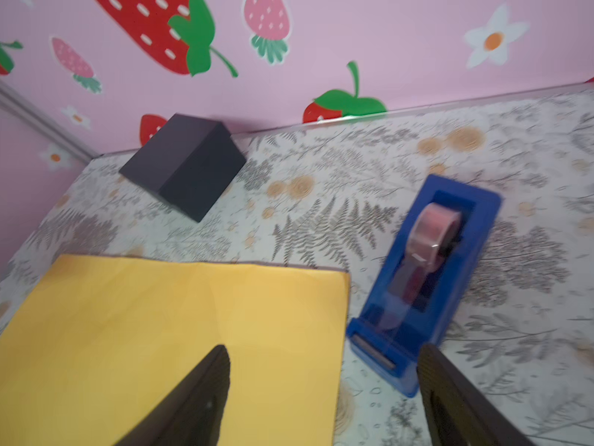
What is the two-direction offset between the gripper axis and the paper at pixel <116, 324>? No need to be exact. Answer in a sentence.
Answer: The in-plane displacement from the gripper axis to the paper at pixel <116, 324> amounts to 28cm to the left and 18cm down.
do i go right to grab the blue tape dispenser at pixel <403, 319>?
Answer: yes
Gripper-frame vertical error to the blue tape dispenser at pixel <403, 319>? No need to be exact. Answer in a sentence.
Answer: The gripper's vertical error to the blue tape dispenser at pixel <403, 319>, expressed in its own frame, is 5cm down.
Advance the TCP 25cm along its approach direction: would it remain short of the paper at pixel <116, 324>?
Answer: no
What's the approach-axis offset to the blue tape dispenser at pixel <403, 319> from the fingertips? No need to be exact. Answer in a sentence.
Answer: For the fingertips to be even with the blue tape dispenser at pixel <403, 319>, the arm must advance 7cm.
